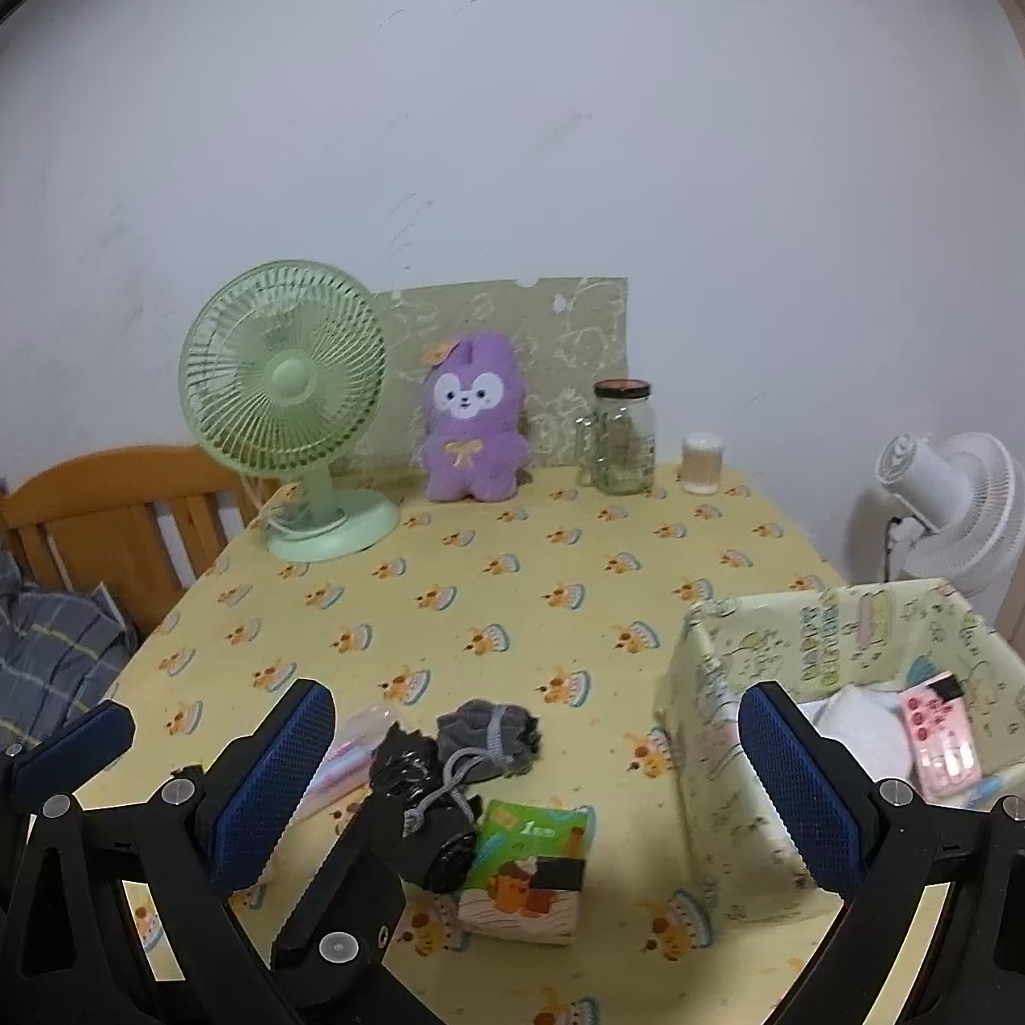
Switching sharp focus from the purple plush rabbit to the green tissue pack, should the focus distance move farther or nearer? Nearer.
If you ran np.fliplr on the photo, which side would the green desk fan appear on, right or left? Right.
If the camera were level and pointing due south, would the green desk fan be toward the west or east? East.
